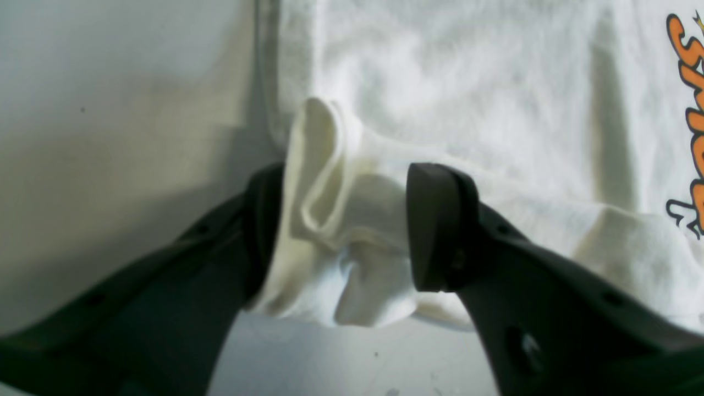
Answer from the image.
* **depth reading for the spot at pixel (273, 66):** 0.125 metres.
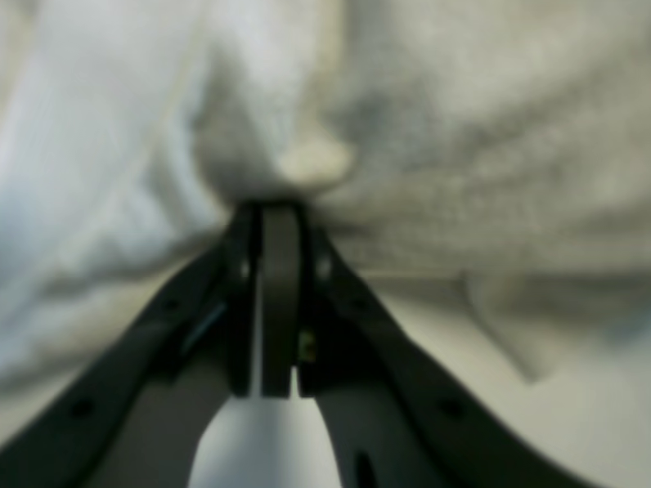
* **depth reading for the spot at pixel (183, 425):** 0.078 metres.
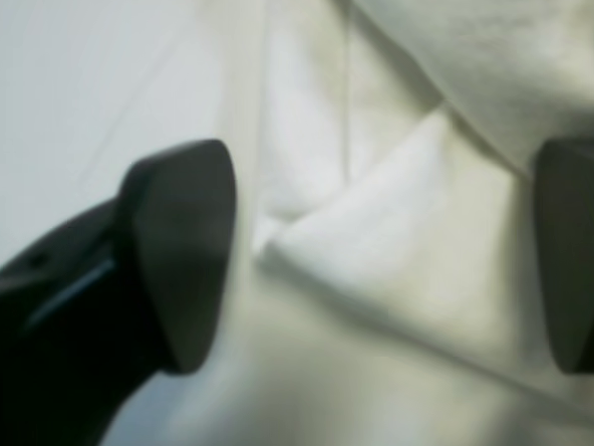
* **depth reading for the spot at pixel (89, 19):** 0.142 metres.
